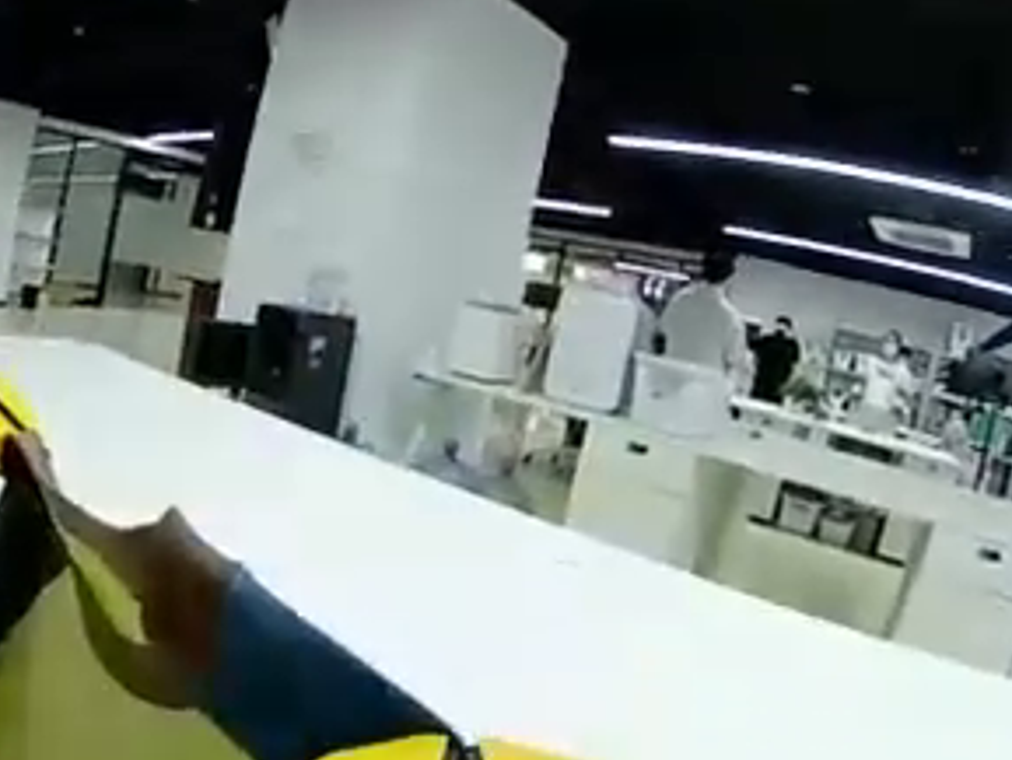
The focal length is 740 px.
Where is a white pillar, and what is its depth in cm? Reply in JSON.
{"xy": [397, 145], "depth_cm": 281.6}
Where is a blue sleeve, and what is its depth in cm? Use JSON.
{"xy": [295, 702], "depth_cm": 13.1}
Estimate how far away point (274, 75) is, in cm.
321.8
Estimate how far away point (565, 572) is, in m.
0.870
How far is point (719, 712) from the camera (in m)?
0.563
